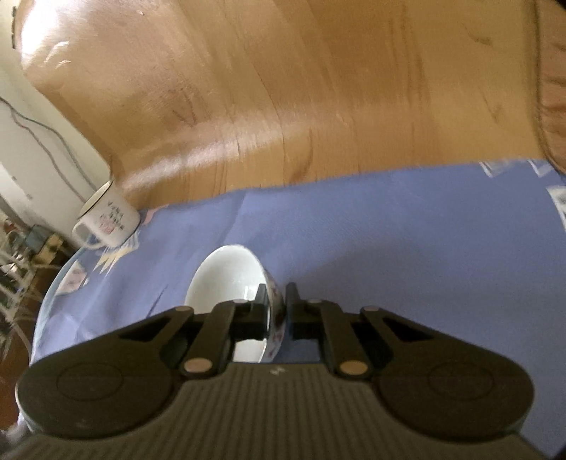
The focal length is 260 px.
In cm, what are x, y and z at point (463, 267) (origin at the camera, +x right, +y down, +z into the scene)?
(12.6, 2.7, 14.1)

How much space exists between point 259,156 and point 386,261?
0.706 feet

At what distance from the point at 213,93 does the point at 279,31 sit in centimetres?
12.1

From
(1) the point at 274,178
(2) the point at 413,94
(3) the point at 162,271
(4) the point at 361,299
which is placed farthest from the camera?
(1) the point at 274,178

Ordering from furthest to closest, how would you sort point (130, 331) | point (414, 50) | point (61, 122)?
point (61, 122), point (414, 50), point (130, 331)

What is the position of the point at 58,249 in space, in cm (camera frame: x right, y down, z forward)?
(-52.5, 5.4, 47.7)

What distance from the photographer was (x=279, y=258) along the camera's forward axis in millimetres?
222

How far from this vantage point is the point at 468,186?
17.8 cm

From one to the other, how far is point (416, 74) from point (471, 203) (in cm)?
14.3

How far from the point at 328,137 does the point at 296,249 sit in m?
0.14

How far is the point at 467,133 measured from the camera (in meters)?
0.21

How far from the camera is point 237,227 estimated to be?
0.28 m

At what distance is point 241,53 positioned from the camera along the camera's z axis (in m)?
0.25

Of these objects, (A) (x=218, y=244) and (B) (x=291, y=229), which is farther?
(A) (x=218, y=244)

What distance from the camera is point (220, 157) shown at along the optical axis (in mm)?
359

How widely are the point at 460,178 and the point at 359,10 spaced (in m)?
0.18

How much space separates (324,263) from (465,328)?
0.375ft

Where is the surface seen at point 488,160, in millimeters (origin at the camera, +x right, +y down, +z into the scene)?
(217, -68, 196)

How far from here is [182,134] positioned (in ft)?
1.21

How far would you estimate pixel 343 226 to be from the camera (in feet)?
0.70

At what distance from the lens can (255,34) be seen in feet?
0.74

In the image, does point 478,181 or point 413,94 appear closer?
point 478,181

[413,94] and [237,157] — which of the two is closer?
[413,94]
